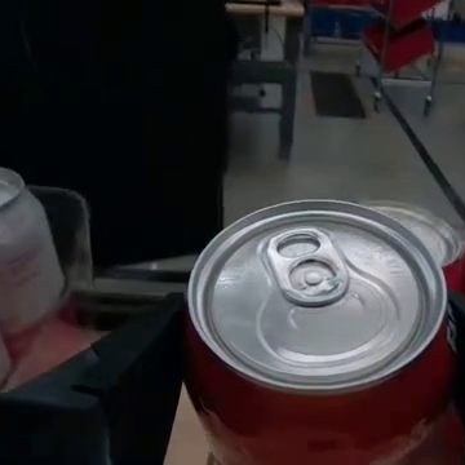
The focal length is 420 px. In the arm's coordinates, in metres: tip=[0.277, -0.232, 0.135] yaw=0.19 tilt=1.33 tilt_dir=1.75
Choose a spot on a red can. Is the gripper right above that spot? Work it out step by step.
Red can: at (320, 339)
Where the gripper would land: (307, 306)
Gap right in the image ≈ 0.000 m
Gap up in the image ≈ -0.025 m
Image right, in the arm's axes = (cos(yaw), sin(yaw)) = (cos(0.19), sin(0.19)) = (0.982, 0.189)
Image up, in the arm's axes = (-sin(yaw), cos(yaw)) = (-0.189, 0.982)
Move = gap right · image right + gap up · image up = 0.000 · (0.982, 0.189) + (-0.025) · (-0.189, 0.982) = (0.005, -0.025) m
New position = tip + move = (0.277, -0.232) + (0.005, -0.025) = (0.282, -0.257) m
Distance to move = √(0.005² + (-0.025)²) = 0.025 m
Lined up (within 0.02 m)? 0.025 ≥ 0.02, so no
